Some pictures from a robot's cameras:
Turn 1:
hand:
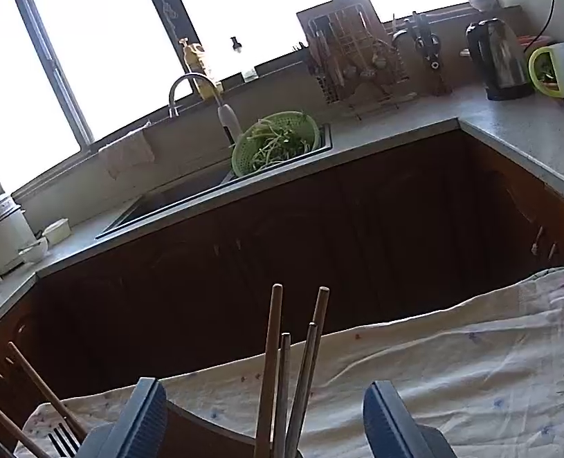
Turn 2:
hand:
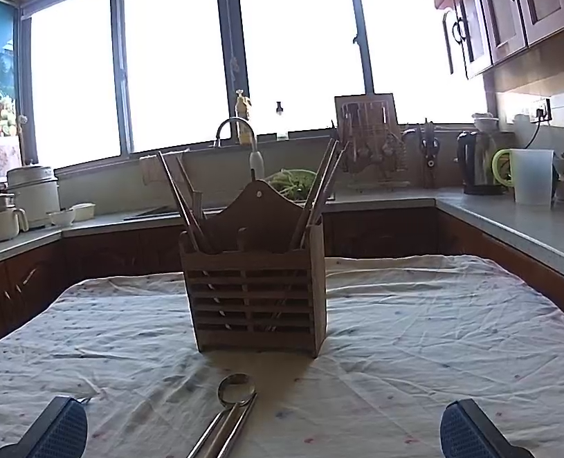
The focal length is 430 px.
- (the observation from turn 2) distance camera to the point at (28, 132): 2.2 m.
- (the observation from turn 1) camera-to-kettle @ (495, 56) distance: 1.0 m.
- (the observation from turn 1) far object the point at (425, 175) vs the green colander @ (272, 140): The green colander @ (272, 140).
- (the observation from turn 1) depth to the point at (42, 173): 1.9 m.
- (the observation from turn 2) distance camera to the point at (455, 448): 0.1 m.
